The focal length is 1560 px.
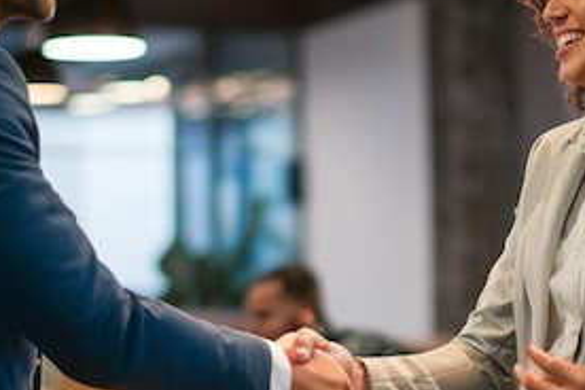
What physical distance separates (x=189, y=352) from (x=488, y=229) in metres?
7.10

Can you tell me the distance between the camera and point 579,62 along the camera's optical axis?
1.94m

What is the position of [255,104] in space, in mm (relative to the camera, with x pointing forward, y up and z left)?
(11237, 648, 267)

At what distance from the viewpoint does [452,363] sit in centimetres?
216

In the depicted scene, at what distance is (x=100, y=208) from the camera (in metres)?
11.1

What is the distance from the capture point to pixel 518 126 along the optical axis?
8.40 metres

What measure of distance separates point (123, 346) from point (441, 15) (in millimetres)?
7510

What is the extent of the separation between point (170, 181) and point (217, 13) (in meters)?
1.26

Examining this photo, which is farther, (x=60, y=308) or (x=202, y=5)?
(x=202, y=5)

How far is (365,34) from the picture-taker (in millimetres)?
10130

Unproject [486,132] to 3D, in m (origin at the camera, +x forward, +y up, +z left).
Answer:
(8.96, 0.36, -1.12)

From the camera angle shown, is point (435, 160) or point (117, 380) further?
point (435, 160)

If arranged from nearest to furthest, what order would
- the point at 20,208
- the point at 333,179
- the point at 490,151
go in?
the point at 20,208 < the point at 490,151 < the point at 333,179

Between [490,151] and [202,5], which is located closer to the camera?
[490,151]

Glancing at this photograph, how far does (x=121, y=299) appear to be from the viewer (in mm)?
1806

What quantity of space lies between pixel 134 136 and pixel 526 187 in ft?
30.1

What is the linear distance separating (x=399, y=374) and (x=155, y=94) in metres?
9.20

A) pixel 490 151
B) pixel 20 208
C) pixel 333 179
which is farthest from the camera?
pixel 333 179

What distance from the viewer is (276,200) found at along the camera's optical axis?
36.6 feet

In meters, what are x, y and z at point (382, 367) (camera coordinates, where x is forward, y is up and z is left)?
(2.19, -0.24, -0.13)

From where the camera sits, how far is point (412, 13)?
9.34m

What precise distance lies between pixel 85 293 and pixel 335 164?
350 inches

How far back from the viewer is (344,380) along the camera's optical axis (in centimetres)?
216
